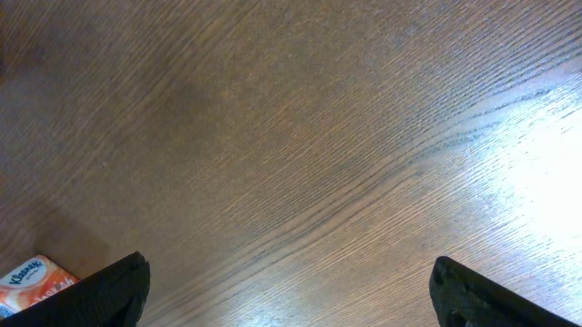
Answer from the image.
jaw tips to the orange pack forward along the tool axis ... 5.1 in.
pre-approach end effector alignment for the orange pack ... 9.2 in left, 5.6 in down.
